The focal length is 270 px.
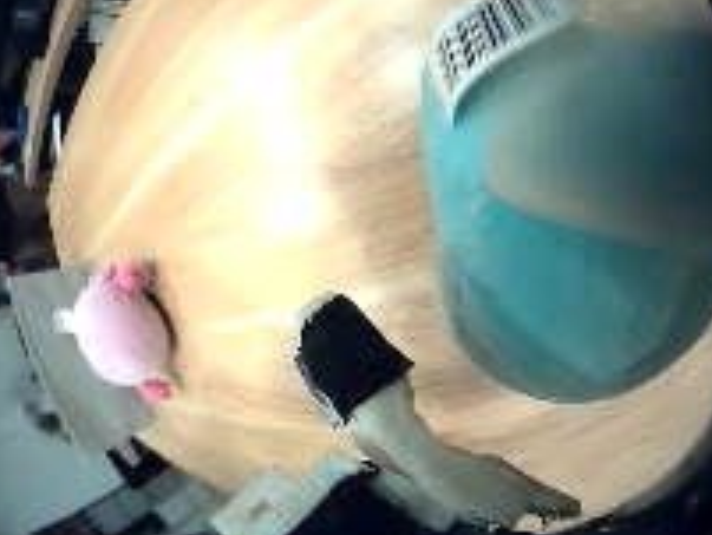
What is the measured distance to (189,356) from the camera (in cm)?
26.0

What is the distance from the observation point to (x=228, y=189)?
17.0cm

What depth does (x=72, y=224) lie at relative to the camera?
1.134ft

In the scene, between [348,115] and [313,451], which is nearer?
[348,115]

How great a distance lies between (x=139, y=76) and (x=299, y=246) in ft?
0.85

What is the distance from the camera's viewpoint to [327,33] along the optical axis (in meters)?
0.11

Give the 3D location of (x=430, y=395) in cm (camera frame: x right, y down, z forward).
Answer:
(4.9, 8.2, 16.7)

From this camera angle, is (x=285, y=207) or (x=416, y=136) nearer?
(x=416, y=136)

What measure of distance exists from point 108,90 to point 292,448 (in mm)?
484

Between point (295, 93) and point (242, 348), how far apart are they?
0.20 m

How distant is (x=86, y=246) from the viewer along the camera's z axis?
1.068 feet

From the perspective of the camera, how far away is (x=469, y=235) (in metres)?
0.07

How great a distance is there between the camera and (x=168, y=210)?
20.3 centimetres

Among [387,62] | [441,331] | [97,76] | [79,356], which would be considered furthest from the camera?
[79,356]

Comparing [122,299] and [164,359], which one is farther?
[164,359]

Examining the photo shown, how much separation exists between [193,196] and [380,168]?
15.6cm

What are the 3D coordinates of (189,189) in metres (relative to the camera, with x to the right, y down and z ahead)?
(-0.137, -0.061, 0.185)

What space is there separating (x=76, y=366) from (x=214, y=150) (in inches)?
17.52

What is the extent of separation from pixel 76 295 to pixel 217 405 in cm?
32.7

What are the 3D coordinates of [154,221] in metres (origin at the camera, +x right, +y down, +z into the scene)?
(-0.202, -0.039, 0.216)

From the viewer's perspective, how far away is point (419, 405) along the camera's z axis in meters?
0.17

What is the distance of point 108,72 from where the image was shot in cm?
18.7

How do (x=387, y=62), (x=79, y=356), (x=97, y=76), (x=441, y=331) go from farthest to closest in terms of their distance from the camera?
(x=79, y=356) → (x=97, y=76) → (x=441, y=331) → (x=387, y=62)
